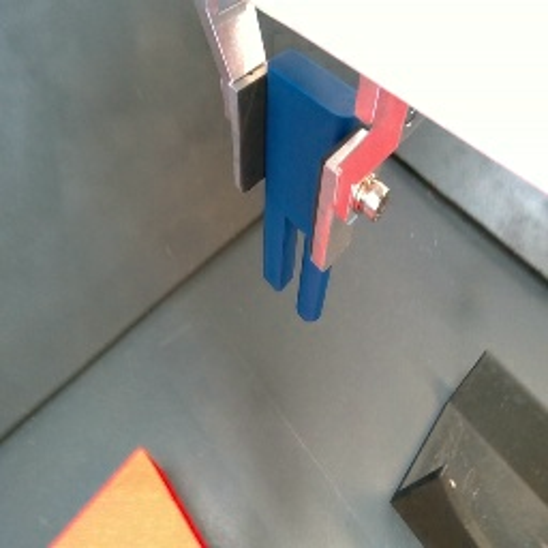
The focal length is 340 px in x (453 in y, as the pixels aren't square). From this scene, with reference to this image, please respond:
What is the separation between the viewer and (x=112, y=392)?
0.855ft

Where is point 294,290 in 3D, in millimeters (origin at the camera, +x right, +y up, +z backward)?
(24, -9, -307)

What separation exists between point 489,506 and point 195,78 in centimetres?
33.3

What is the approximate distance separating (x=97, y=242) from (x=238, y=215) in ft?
0.407

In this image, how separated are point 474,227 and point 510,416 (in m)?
0.162

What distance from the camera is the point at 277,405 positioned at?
0.858ft

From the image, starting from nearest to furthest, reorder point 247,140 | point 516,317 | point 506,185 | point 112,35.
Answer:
point 247,140
point 112,35
point 516,317
point 506,185

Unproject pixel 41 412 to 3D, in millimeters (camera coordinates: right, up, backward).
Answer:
(-172, -77, -252)

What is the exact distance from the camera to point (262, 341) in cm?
28.4

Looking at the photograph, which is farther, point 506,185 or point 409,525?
point 506,185

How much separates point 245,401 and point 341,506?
0.291 ft

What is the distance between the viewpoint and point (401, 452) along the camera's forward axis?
25.0cm

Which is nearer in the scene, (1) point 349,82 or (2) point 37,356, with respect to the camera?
(2) point 37,356

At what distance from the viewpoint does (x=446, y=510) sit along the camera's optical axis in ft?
0.599

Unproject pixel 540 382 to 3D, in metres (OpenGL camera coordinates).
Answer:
(0.228, -0.066, -0.278)

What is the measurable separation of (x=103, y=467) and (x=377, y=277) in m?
0.256

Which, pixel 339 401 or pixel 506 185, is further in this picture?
pixel 506 185

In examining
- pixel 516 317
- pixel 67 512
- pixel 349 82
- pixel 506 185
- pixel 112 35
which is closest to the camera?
pixel 67 512

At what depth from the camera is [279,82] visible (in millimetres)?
127

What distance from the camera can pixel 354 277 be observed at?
31.6 centimetres

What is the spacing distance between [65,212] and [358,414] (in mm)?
250

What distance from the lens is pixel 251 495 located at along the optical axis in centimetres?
23.4

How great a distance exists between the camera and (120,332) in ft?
0.900
